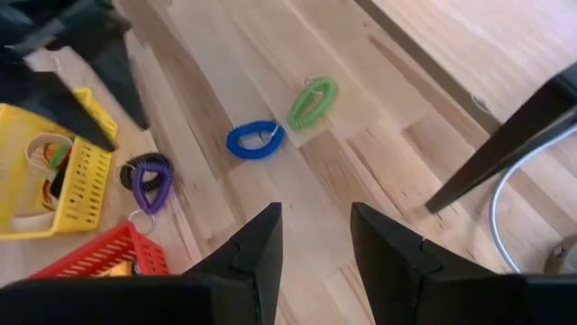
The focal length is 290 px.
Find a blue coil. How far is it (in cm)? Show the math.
Location: (261, 126)
Opposite edges: (227, 140), (281, 140)
Apparent size = 281 - 227 = 54 px
True size: about 5.8 cm
Depth = focal length * true size / apparent size = 290 * 5.8 / 54 = 31.1 cm
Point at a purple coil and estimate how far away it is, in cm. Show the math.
Location: (153, 167)
Opposite edges: (151, 162), (151, 213)
Apparent size = 213 - 162 = 51 px
True size: about 5.2 cm
Depth = focal length * true size / apparent size = 290 * 5.2 / 51 = 29.6 cm
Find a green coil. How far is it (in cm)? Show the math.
Location: (321, 87)
Opposite edges: (293, 129), (331, 79)
Apparent size = sqrt((331 - 293)^2 + (129 - 79)^2) = 63 px
True size: about 6.9 cm
Depth = focal length * true size / apparent size = 290 * 6.9 / 63 = 31.8 cm
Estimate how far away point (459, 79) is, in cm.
29.0
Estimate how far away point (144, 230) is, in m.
0.30
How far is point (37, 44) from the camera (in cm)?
18.3
